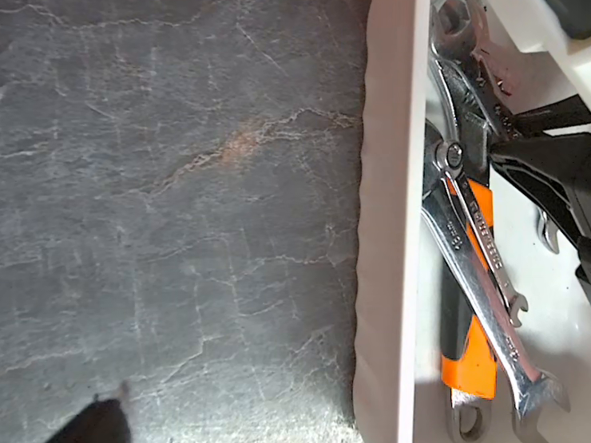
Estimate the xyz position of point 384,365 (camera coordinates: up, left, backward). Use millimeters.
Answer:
(-47, -34, -203)

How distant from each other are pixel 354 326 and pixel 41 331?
0.12 m

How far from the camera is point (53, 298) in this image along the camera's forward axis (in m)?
0.21

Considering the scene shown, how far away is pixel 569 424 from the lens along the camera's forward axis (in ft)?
0.90

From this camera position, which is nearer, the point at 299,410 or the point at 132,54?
the point at 132,54

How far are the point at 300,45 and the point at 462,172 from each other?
0.09 m

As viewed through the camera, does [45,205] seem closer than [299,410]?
Yes

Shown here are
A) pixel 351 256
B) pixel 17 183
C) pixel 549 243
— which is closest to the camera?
pixel 17 183

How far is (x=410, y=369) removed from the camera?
0.608 ft

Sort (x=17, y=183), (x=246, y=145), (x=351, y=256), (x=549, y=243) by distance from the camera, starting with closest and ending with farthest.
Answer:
(x=17, y=183) < (x=246, y=145) < (x=351, y=256) < (x=549, y=243)

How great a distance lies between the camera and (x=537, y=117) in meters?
0.24

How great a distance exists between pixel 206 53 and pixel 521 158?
13.9 cm

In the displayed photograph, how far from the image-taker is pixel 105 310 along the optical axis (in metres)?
0.22

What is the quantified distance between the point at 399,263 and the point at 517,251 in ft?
0.40

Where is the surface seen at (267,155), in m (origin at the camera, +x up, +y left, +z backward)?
(0.027, 0.010, -0.225)

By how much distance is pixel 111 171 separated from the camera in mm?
209

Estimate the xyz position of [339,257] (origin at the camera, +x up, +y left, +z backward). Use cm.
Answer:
(-1.3, -2.2, -24.5)

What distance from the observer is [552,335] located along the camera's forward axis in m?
0.29

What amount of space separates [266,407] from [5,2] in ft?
0.57

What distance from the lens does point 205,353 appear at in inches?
9.15

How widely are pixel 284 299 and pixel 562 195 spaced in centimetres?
12.4

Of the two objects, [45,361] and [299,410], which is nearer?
[45,361]

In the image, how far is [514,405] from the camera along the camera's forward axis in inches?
10.43
